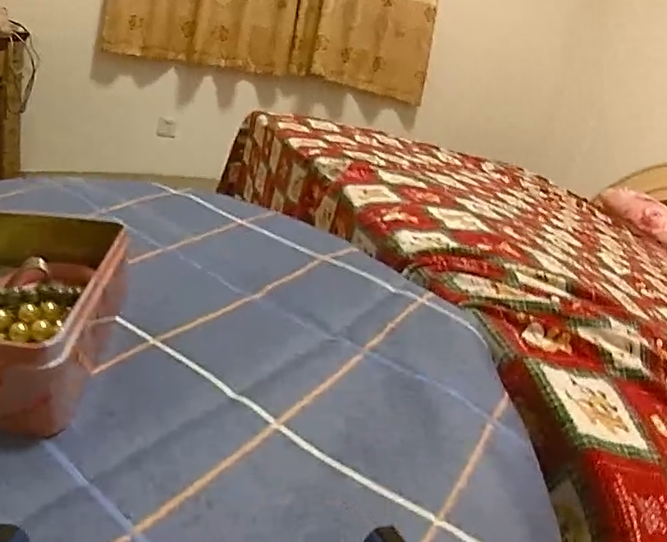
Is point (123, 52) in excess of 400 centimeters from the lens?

no

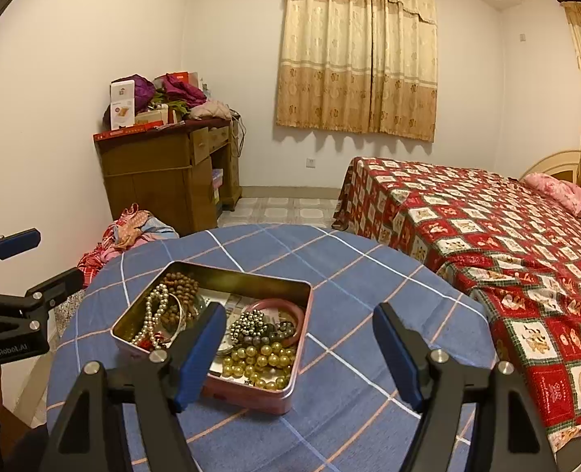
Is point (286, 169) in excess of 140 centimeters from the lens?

yes

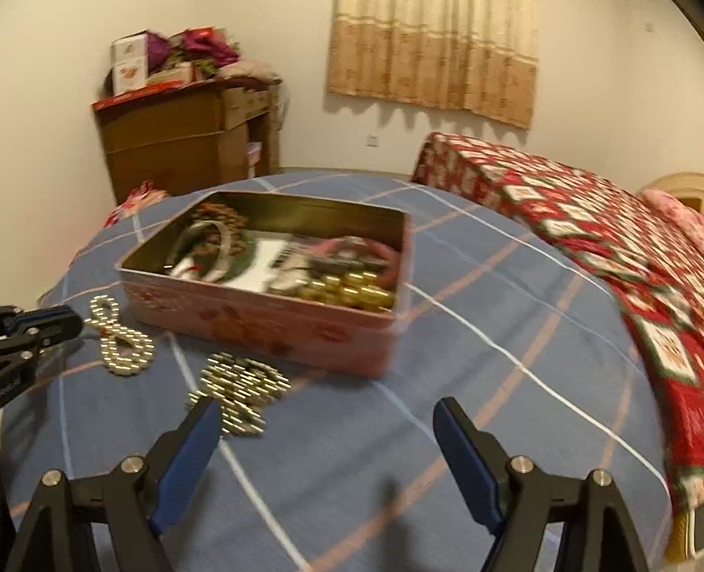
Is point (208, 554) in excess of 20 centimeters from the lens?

no

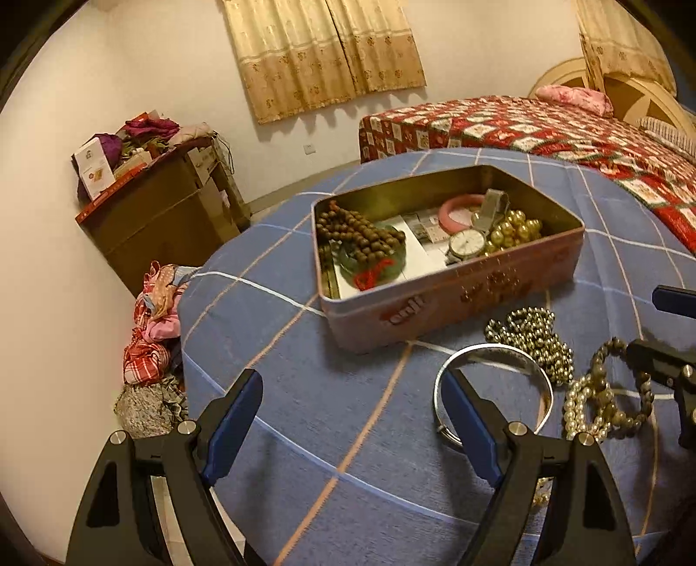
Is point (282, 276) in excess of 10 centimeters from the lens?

yes

